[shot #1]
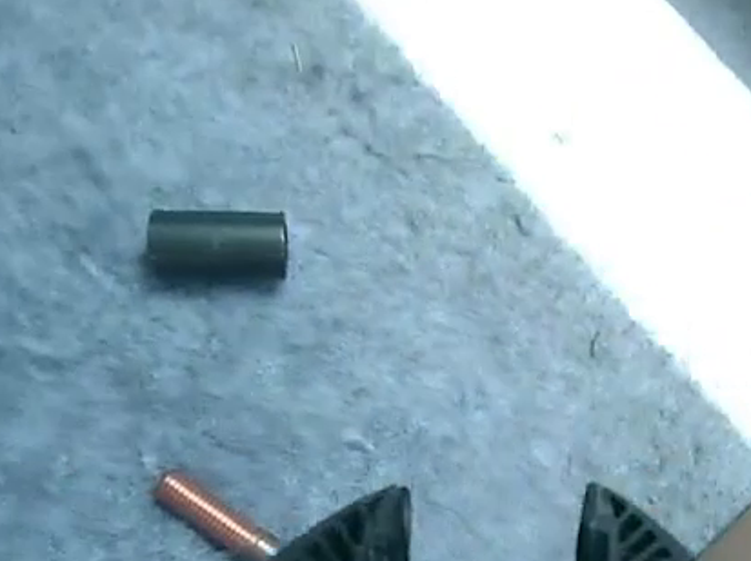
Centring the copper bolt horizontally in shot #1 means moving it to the right.
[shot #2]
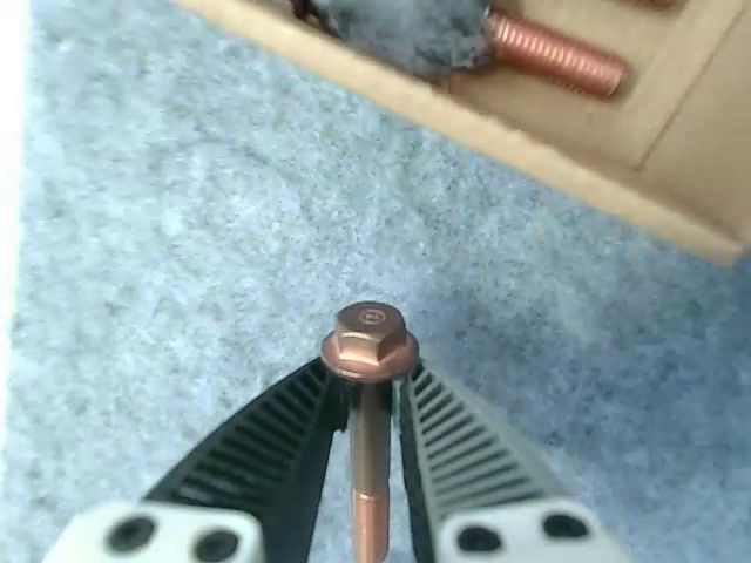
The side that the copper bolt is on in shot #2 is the right.
